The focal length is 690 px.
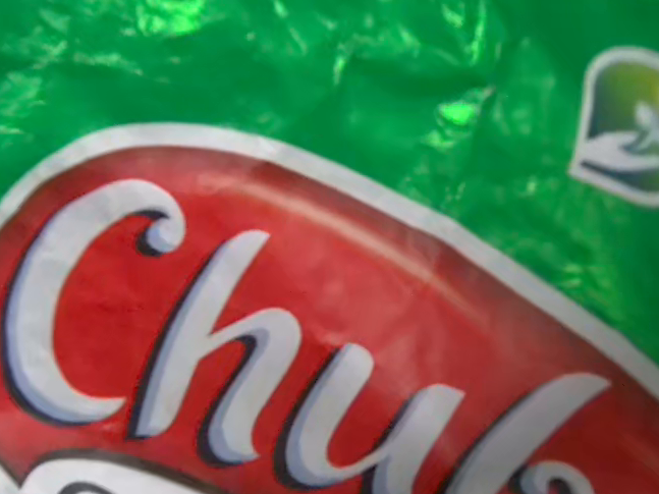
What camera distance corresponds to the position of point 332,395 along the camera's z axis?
99mm

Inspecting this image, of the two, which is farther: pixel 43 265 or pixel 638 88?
pixel 43 265

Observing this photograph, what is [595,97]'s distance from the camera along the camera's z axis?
87mm

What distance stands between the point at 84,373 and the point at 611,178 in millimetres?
88

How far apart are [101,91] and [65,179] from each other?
1.5cm

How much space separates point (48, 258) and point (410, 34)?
0.228 ft

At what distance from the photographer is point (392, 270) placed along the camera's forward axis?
96 millimetres

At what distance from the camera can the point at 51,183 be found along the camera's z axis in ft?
0.403

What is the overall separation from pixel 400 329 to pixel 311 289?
1.5 centimetres

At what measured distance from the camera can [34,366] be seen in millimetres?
123

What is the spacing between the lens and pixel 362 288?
9.8 centimetres

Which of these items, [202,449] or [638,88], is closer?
[638,88]

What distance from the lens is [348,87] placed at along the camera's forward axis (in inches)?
3.97

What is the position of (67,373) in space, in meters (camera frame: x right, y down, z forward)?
(-0.043, 0.020, 0.120)

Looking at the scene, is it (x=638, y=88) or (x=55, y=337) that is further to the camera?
(x=55, y=337)

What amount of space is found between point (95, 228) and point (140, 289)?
13 mm

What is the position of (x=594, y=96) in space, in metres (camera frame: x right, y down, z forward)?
(0.035, -0.018, 0.087)

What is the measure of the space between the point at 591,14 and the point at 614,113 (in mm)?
13

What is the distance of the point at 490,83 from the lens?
0.093m

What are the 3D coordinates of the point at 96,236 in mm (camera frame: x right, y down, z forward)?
(-37, -1, 118)

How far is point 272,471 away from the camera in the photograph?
10.3 centimetres
